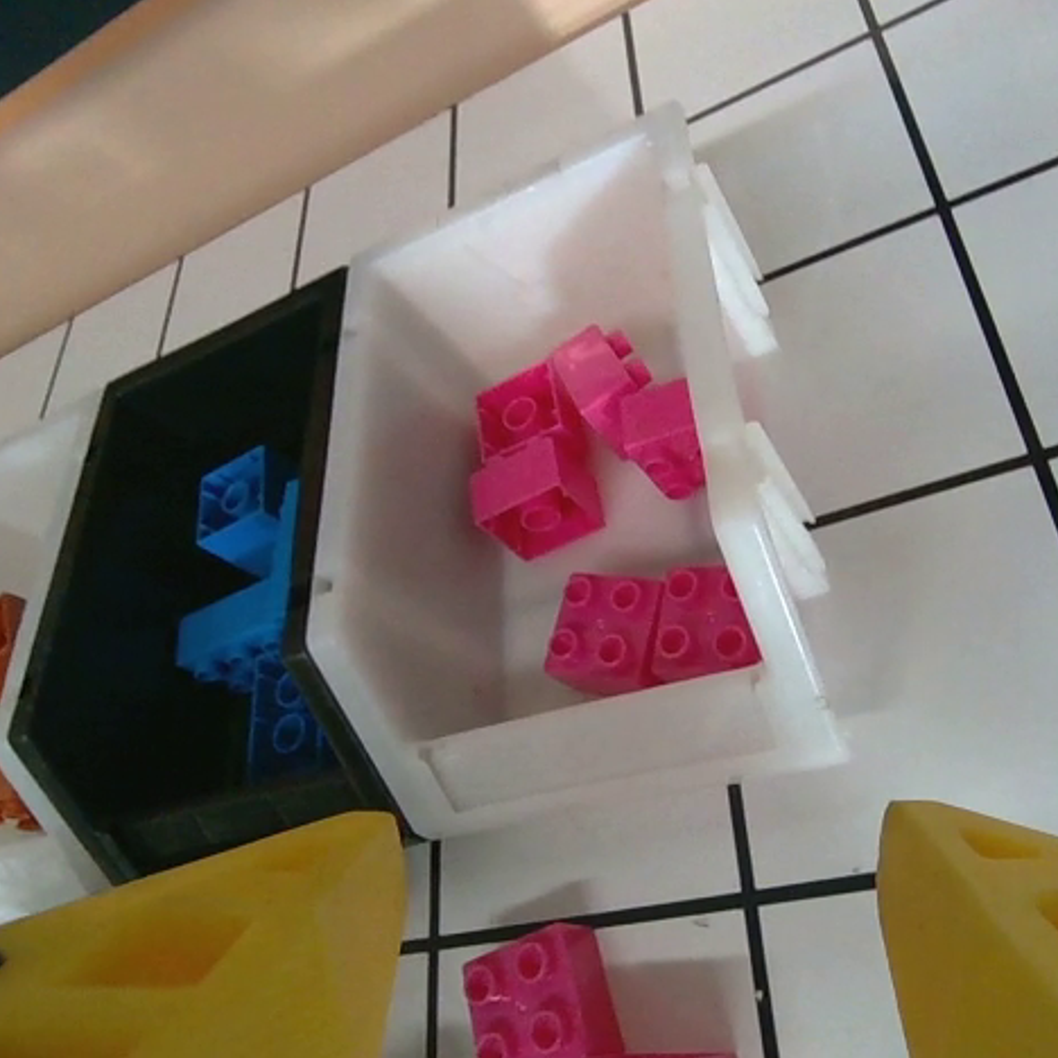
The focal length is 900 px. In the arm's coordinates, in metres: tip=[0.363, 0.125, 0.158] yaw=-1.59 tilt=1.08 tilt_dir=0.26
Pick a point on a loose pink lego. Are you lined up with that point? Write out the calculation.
Loose pink lego: at (539, 991)
Where the gripper would land if lowered vertically: (923, 968)
Offset right in the picture ≈ -0.091 m
Offset up in the picture ≈ -0.002 m
Picture right, in the arm's axes = (cos(yaw), sin(yaw)) = (cos(-1.59), sin(-1.59)) = (-0.019, -1.000)
Picture up, in the arm's axes = (-sin(yaw), cos(yaw)) = (1.000, -0.019)
Move = offset right · picture right + offset up · picture up = -0.091 · (-0.019, -1.000) + (-0.002) · (1.000, -0.019) = (0.000, 0.091) m
Target = tip + move = (0.363, 0.125) + (0.000, 0.091) = (0.363, 0.216) m
Distance to move = √(0.000² + 0.091²) = 0.091 m
Lined up (within 0.02 m)? 0.091 ≥ 0.02, so no
